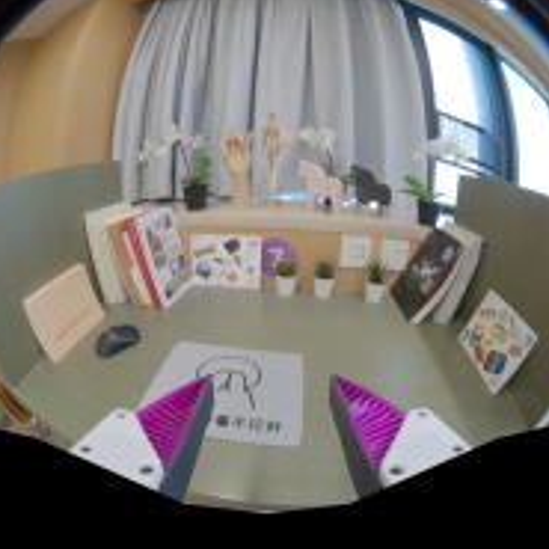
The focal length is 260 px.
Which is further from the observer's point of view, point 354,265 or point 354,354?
point 354,265

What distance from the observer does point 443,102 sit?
810 mm

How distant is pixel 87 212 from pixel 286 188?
0.77m

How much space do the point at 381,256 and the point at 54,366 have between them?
34.00 inches

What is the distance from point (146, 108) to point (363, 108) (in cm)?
92.4

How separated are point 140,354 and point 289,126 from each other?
93.0 centimetres

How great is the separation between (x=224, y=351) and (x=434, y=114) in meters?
1.28

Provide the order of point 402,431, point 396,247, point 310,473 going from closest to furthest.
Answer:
point 402,431 < point 310,473 < point 396,247

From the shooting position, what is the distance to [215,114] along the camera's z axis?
87.9 centimetres

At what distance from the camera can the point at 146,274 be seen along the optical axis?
1.917 feet

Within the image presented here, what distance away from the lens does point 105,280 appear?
23.43 inches

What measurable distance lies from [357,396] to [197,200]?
0.73m

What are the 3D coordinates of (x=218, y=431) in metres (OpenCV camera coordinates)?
(-0.079, 0.224, 0.315)

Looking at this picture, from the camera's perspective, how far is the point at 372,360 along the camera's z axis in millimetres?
465

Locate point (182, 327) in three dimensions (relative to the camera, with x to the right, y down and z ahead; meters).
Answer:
(-0.205, 0.119, 0.548)

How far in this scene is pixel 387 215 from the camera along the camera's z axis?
73.4cm

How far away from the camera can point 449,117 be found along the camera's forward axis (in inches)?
32.59

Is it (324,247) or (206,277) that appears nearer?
(324,247)

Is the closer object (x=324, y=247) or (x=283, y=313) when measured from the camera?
(x=283, y=313)

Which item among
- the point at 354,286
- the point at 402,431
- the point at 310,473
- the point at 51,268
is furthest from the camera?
the point at 354,286

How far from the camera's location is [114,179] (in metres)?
0.62

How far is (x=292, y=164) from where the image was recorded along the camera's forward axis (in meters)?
1.02

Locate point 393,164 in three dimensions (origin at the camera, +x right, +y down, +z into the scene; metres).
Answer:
(0.479, -0.441, 0.899)
